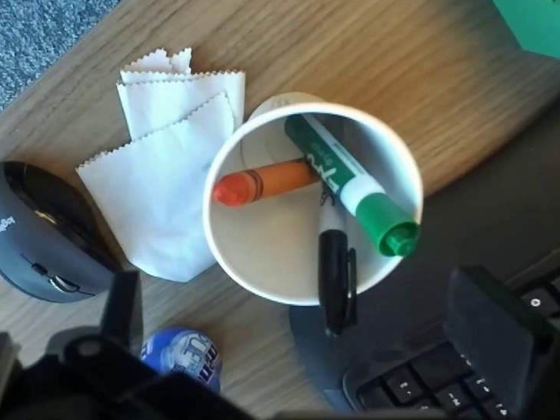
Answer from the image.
**Question:** Say the depth of the black cap at column 335, row 276.
**Answer:** 24.9 cm

**Question:** Say the depth of the point at column 318, row 22.
**Answer:** 31.6 cm

**Question:** Say the depth of the orange crayon at column 268, row 181.
**Answer:** 25.7 cm

